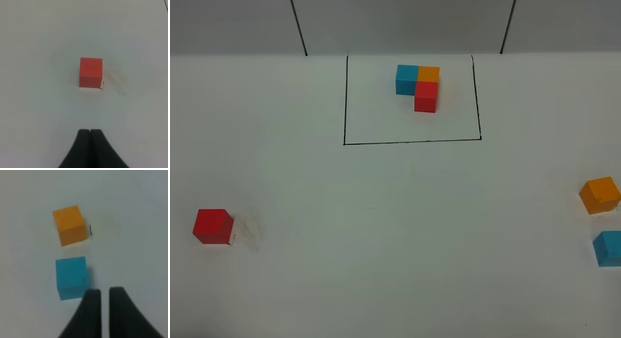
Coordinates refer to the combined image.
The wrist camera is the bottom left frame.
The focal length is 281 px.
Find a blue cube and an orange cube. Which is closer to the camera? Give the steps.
Blue cube: pixel (72, 277), depth ~ 35.2 cm
Orange cube: pixel (69, 225), depth ~ 39.9 cm
Comparison: 35.2 < 39.9
Closer: blue cube
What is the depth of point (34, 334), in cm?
34.4
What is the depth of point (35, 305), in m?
0.368
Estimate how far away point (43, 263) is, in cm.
40.6
